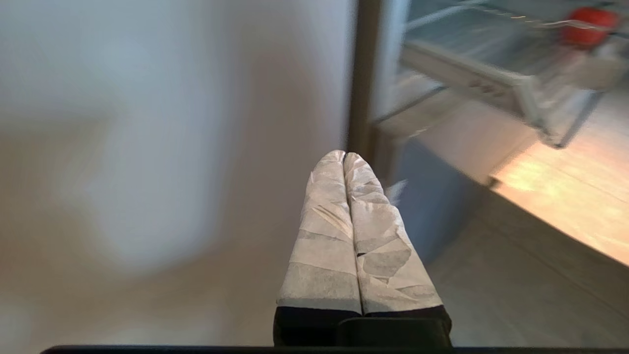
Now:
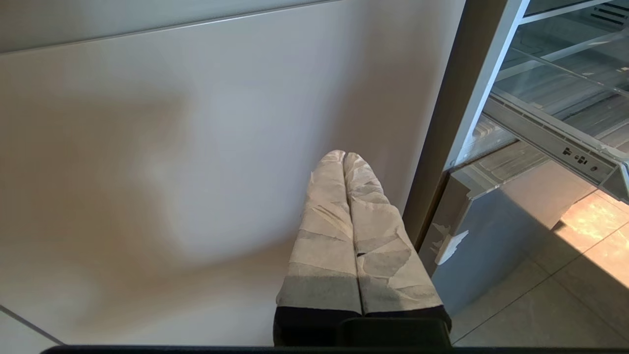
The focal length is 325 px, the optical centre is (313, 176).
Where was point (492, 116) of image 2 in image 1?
[407, 64]
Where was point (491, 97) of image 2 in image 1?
[404, 46]
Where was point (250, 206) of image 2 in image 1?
[170, 168]
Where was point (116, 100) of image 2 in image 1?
out of view
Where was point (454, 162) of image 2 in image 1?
[379, 113]
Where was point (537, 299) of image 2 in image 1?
[486, 252]
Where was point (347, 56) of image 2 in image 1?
out of view
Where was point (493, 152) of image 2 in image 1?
[416, 102]
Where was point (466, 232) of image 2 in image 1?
[403, 181]
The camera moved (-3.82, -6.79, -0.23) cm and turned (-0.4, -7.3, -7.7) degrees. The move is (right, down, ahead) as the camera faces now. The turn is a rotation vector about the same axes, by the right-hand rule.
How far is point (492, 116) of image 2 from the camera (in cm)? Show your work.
Match in image 1: (407, 64)
Lens distortion: small
Corrected for the turn = (407, 64) rotated by (0.4, 7.3, 7.7) degrees = (469, 73)
Parallax in y = 73 - 116 = -43 px
Pixels from centre = 73 - 176 = -103 px
Depth = (focal length · move down - pixels from centre · move ahead) / parallax = (325 · (-6.79) - (-103) · (-0.23)) / (-43) = (-2206.75 - 23.69) / (-43) = -2230.44 / (-43) = 51.9 cm
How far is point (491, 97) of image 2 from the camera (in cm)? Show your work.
Match in image 1: (404, 46)
Lens distortion: small
Corrected for the turn = (404, 46) rotated by (0.4, 7.3, 7.7) degrees = (469, 54)
Parallax in y = 54 - 97 = -43 px
Pixels from centre = 54 - 176 = -122 px
Depth = (focal length · move down - pixels from centre · move ahead) / parallax = (325 · (-6.79) - (-122) · (-0.23)) / (-43) = (-2206.75 - 28.06) / (-43) = -2234.81 / (-43) = 52.0 cm
